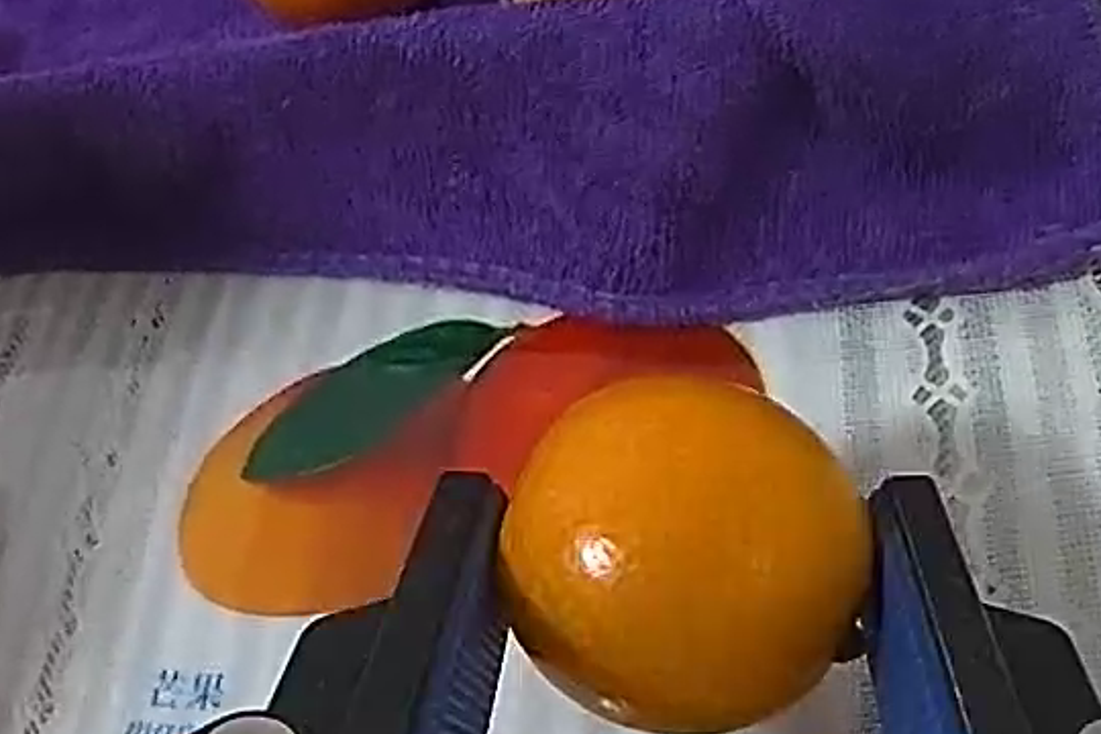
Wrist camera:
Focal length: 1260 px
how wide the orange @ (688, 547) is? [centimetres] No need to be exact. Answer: 3cm
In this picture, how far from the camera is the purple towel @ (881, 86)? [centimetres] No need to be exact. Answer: 16cm
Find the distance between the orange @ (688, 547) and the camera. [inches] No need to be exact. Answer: 4in
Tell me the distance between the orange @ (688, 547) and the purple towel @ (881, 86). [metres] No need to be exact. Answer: 0.08m
